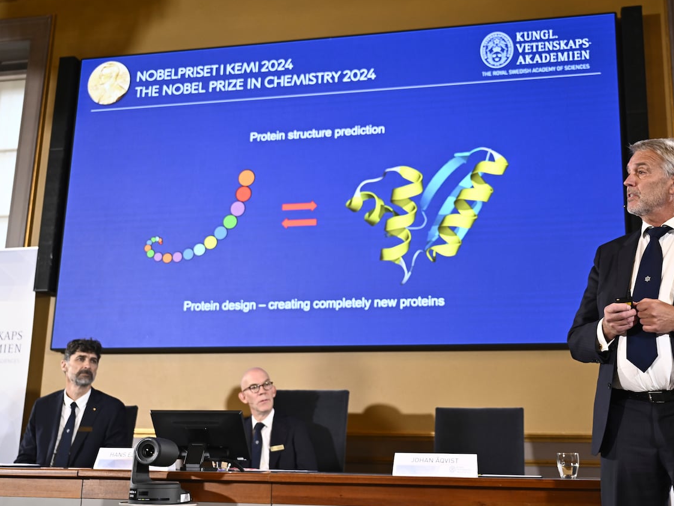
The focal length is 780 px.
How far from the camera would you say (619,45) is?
168 inches

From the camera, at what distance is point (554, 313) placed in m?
4.00

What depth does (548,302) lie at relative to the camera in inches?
158

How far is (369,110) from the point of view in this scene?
4500 mm

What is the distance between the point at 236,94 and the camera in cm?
475

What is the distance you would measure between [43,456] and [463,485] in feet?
7.75

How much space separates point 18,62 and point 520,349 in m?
4.05

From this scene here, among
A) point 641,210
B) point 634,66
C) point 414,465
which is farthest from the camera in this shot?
point 634,66

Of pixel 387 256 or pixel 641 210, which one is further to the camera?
pixel 387 256

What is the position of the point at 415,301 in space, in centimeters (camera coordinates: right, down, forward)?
(43, 26, 418)

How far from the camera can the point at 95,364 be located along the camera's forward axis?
4.00 meters

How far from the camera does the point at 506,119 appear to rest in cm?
428

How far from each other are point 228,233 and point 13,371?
142cm

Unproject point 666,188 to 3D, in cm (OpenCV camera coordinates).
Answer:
(85, -17, 197)

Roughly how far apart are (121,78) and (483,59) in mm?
2267

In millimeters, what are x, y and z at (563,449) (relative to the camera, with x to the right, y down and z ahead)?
(1160, 1005, 3924)

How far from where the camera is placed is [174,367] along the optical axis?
452cm

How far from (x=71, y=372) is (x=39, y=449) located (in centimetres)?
39

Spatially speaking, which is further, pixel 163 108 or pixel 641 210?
pixel 163 108

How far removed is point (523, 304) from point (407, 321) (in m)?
0.62

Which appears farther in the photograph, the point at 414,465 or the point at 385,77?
the point at 385,77

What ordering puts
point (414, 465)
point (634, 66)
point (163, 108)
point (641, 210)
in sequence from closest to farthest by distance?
point (641, 210) → point (414, 465) → point (634, 66) → point (163, 108)

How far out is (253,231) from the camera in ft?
14.8
